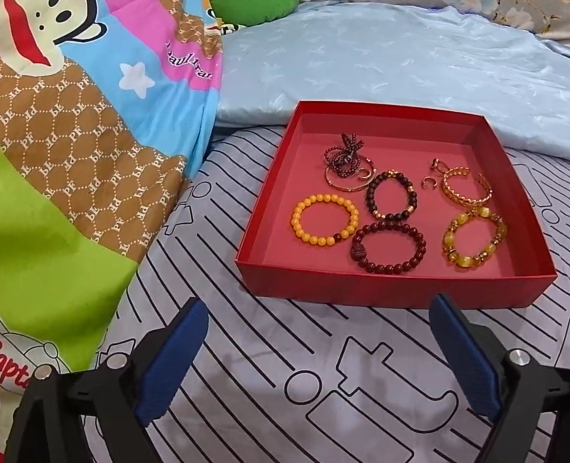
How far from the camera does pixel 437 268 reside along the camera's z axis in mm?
228

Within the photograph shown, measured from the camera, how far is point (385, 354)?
19.3 cm

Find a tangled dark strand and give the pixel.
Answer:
[345,154]

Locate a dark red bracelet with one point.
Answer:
(392, 248)

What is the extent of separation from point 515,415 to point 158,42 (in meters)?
0.554

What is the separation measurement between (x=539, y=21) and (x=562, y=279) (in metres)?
1.094

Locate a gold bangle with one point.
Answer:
[465, 189]

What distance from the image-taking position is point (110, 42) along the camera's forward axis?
303mm

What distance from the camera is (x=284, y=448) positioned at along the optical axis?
161 millimetres

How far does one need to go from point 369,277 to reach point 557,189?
30.5 centimetres

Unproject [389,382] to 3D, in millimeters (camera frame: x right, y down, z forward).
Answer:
(69, 105, 179)

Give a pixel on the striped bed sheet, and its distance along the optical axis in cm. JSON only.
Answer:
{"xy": [267, 384], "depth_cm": 19.2}

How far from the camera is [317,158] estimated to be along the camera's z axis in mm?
341

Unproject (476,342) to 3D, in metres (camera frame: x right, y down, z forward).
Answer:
(0.058, 0.036, 0.075)

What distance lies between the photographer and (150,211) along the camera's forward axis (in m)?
0.313

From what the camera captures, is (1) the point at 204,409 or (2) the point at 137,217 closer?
(1) the point at 204,409

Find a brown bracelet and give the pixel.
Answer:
(392, 194)

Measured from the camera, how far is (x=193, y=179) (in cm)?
35.6

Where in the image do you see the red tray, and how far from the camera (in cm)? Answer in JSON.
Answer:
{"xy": [394, 289], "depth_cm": 19.0}

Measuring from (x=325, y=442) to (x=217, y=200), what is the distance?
250mm

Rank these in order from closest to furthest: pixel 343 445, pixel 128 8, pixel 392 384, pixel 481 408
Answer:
1. pixel 481 408
2. pixel 343 445
3. pixel 392 384
4. pixel 128 8

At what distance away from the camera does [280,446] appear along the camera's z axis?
0.531ft

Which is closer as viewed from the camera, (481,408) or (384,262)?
(481,408)
